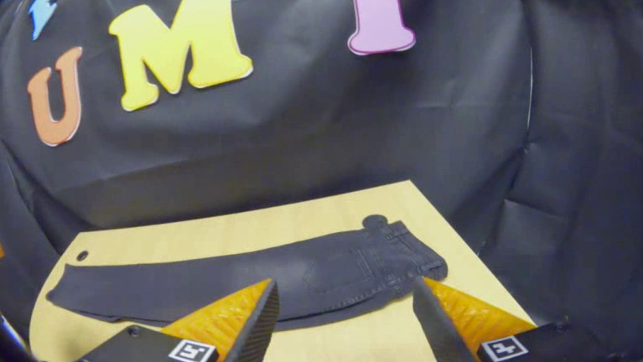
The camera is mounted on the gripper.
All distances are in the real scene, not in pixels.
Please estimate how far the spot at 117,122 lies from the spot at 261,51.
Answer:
38.6 centimetres.
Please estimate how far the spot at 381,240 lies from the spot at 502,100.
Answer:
54.1 centimetres.
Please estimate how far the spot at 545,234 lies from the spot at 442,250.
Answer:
57.1 centimetres.
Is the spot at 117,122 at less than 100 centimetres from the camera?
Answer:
Yes.
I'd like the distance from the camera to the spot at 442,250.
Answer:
41.5 centimetres.
